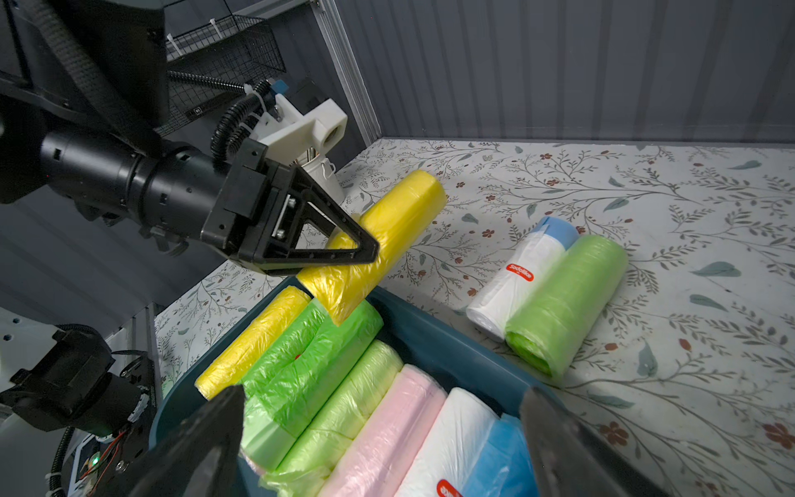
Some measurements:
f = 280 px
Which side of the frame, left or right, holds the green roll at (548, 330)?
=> Right.
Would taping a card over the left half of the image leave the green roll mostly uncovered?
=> Yes.
